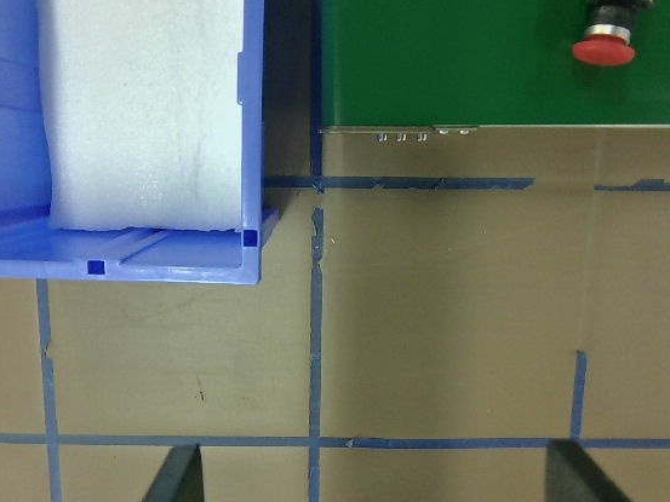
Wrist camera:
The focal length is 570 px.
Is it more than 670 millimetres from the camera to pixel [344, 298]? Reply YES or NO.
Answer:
NO
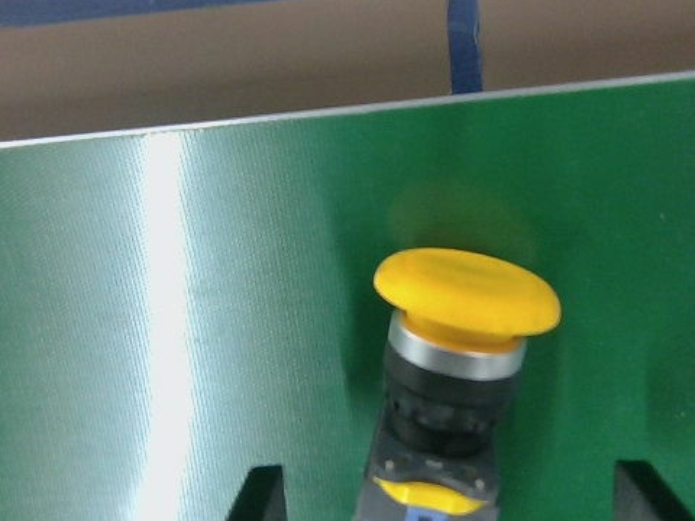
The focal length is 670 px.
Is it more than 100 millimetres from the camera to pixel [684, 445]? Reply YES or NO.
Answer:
YES
